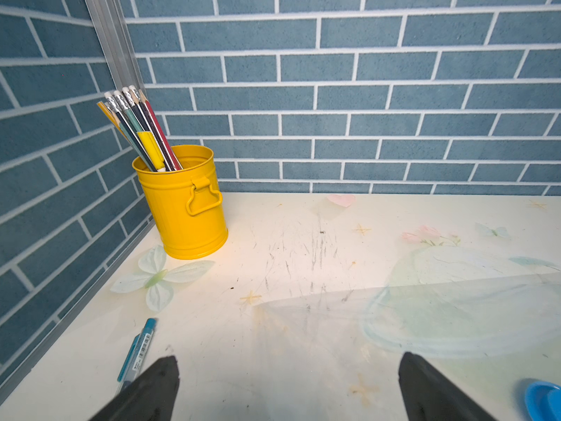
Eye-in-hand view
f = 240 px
Does the gap between the lens and the spot at (204, 243) exceed 60 cm? No
Could you tell me how far apart the spot at (481, 321) and the spot at (397, 300) really are in centimetres? Leave out the unit. 8
Give me the depth of the spot at (200, 60). Report lengths in centimetres. Leave out the unit. 42
Please report the distance between the lens and the spot at (295, 286). Report lengths in centimetres. Leave out the unit. 29
Is the spot at (489, 148) or the spot at (397, 300) the nearer one? spot at (397, 300)
